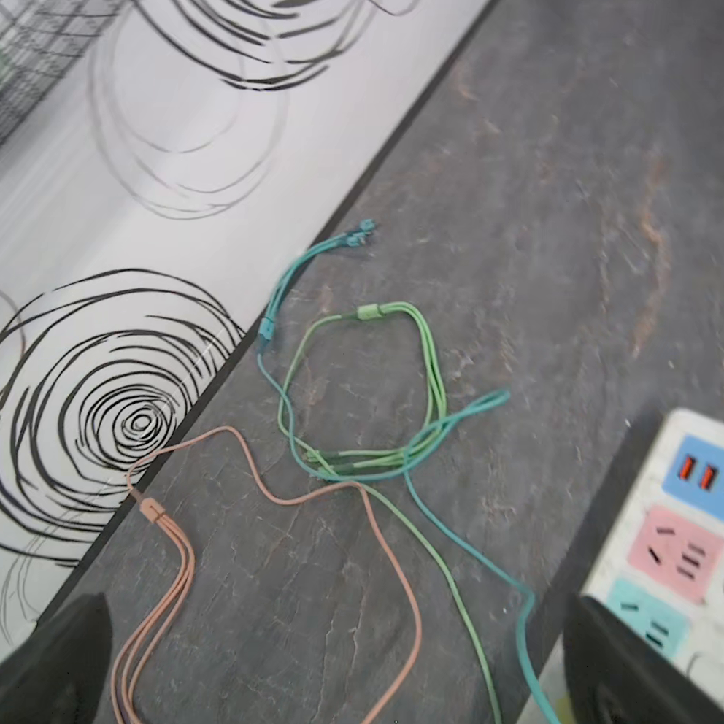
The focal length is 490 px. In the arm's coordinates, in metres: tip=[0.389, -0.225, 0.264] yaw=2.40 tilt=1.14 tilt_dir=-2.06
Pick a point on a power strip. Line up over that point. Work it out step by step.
Power strip: pixel (709, 559)
Spot straight below the gripper: (548, 674)
Offset right in the picture: about 0.092 m
Offset up in the picture: about 0.043 m
Picture right, in the arm's axes = (cos(yaw), sin(yaw)) = (cos(2.40), sin(2.40)) = (-0.737, 0.675)
Picture up, in the arm's axes = (-sin(yaw), cos(yaw)) = (-0.675, -0.737)
Move = offset right * picture right + offset up * picture up = 0.092 * (-0.737, 0.675) + 0.043 * (-0.675, -0.737) = (-0.097, 0.030) m
Target = tip + move = (0.389, -0.225) + (-0.097, 0.030) = (0.292, -0.195) m
Length of the move = sqrt((-0.097)^2 + 0.030^2) = 0.102 m
Already lined up (within 0.02 m)? 0.102 >= 0.02, so no
